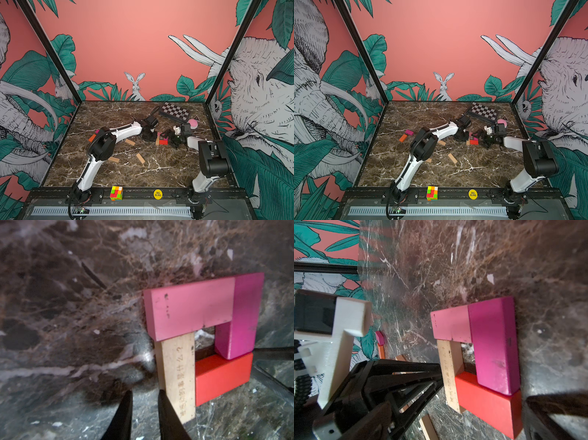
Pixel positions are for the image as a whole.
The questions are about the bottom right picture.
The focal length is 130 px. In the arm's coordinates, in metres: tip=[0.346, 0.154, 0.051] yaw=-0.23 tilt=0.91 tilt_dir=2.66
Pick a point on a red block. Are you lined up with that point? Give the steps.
Red block: at (489, 406)
Going straight down, the gripper lands at: (479, 393)
Offset right in the picture ≈ 0.010 m
Offset up in the picture ≈ -0.005 m
Picture right, in the arm's axes = (cos(yaw), sin(yaw)) = (cos(-0.23), sin(-0.23)) = (0.974, -0.228)
Picture up, in the arm's axes = (-sin(yaw), cos(yaw)) = (0.228, 0.974)
Move = offset right × picture right + offset up × picture up = 0.010 × (0.974, -0.228) + (-0.005) × (0.228, 0.974) = (0.009, -0.007) m
Target = tip + move = (0.346, 0.154) + (0.009, -0.007) = (0.355, 0.147) m
Distance to move = √(0.009² + (-0.007)²) = 0.011 m
Lined up (within 0.02 m)? 0.011 < 0.02, so yes
